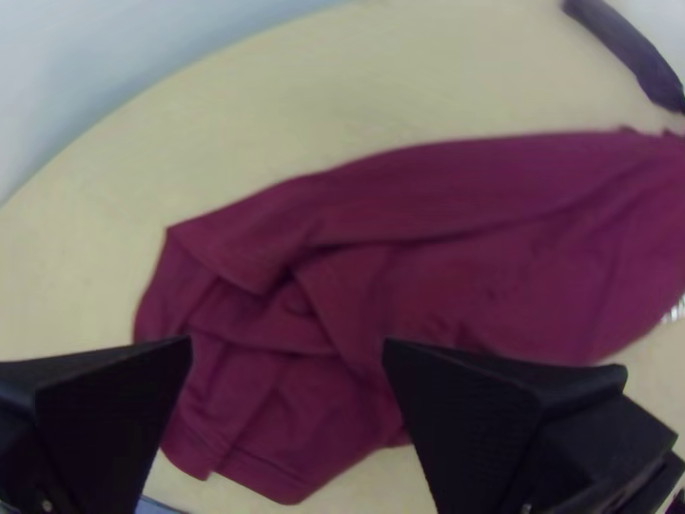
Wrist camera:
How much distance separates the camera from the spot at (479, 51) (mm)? 293 millimetres
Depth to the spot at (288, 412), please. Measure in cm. 18.5 centimetres
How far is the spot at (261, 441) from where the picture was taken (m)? 0.179 metres
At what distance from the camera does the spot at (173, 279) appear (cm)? 21.3 centimetres
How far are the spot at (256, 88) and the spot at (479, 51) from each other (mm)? 249 millimetres
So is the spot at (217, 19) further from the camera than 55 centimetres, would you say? nope
